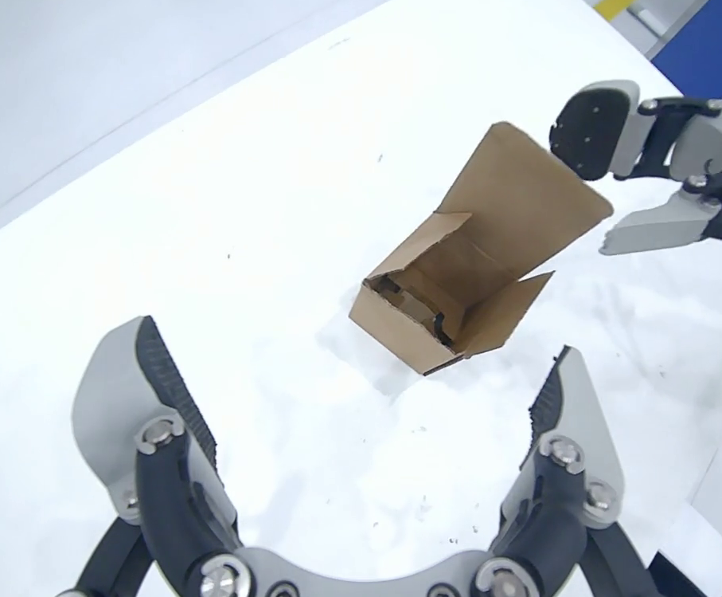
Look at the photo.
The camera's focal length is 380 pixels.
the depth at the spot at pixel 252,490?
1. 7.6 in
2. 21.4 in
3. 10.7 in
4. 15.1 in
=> 3
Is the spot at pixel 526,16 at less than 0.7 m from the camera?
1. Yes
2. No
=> 1
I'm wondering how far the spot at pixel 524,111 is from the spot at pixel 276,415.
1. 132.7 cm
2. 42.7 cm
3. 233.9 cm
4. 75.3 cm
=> 2
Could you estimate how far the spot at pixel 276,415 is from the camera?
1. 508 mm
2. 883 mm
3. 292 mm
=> 3
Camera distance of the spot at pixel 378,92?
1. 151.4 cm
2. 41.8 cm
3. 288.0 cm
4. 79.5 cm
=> 2
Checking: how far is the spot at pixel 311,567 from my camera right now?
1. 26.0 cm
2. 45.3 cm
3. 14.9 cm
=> 1
